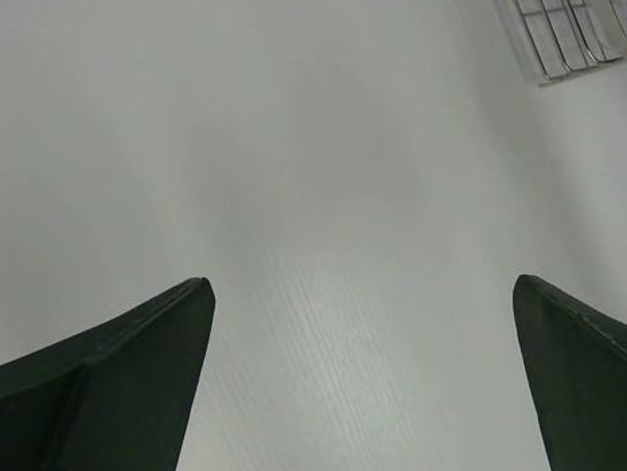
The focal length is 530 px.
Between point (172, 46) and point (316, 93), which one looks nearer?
point (172, 46)

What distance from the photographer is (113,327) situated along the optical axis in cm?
10.8

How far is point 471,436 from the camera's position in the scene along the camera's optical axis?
0.386 m

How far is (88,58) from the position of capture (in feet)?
1.114

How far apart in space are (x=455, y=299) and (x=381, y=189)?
103 millimetres

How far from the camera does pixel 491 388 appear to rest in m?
0.398

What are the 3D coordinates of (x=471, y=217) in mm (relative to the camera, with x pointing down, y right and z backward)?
(-15, 129, -418)

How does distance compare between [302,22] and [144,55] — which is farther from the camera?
[302,22]

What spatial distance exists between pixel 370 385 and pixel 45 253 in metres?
0.221

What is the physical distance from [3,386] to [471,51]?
17.79 inches

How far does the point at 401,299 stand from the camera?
385 millimetres

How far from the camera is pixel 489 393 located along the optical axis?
1.303 feet

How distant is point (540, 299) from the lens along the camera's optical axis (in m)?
0.123

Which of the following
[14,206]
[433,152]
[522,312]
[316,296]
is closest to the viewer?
[522,312]

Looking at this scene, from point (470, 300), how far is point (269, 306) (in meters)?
0.160

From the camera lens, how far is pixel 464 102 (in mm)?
436

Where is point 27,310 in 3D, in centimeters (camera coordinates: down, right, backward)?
(4.1, -15.8, -30.6)

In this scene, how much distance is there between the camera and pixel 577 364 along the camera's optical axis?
0.100m

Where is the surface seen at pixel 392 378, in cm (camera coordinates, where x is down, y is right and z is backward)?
(10.2, 5.6, -37.2)

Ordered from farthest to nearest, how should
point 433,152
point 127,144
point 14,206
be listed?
point 433,152 > point 127,144 > point 14,206

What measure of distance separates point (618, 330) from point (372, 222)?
11.54 inches

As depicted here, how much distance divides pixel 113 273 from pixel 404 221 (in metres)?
0.204
